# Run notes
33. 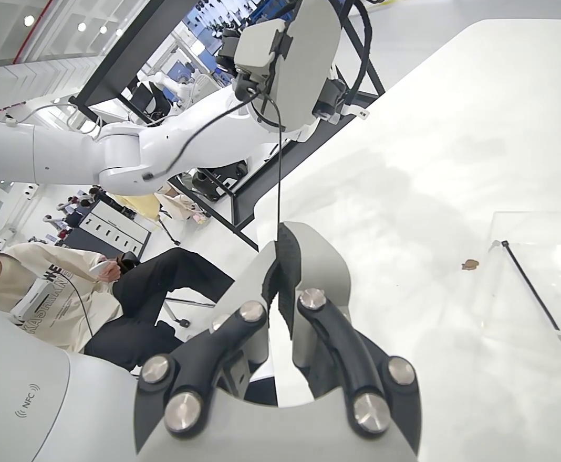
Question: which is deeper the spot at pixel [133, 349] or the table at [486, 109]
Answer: the spot at pixel [133, 349]

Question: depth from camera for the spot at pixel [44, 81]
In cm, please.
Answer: 349.9 centimetres

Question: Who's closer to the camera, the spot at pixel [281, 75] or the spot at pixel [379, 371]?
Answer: the spot at pixel [379, 371]

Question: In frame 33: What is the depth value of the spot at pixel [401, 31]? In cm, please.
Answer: 184.9 centimetres

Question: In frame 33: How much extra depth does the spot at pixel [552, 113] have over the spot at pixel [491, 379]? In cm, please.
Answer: 6.8 centimetres

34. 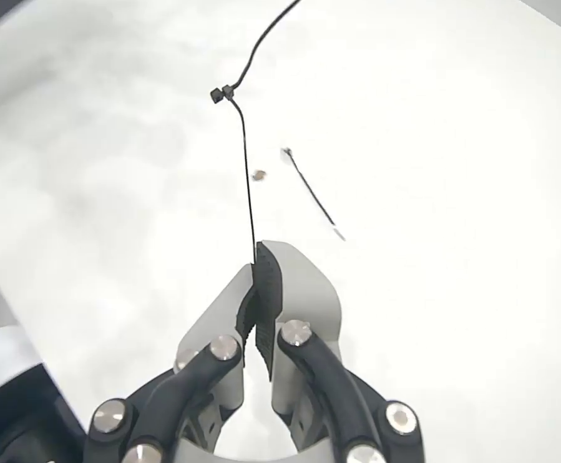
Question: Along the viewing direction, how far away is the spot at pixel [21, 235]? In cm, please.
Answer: 26.2 centimetres

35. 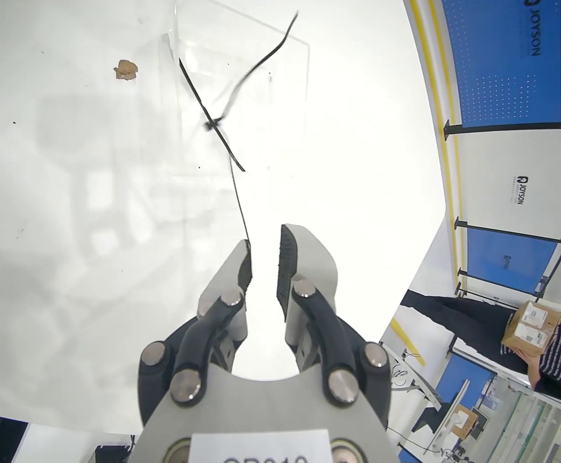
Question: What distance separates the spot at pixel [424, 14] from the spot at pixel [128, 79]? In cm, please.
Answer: 203.1 centimetres

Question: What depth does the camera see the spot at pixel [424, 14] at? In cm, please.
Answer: 122.8 centimetres

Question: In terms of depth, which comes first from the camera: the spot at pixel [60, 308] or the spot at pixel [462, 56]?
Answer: the spot at pixel [60, 308]

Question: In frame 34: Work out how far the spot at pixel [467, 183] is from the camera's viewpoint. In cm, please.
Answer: 26.4 centimetres

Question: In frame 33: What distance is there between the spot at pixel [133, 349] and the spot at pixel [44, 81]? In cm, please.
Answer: 481.1 centimetres

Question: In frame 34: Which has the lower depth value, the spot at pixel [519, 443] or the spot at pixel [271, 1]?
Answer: the spot at pixel [519, 443]

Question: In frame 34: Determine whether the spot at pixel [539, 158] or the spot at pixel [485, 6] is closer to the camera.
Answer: the spot at pixel [539, 158]

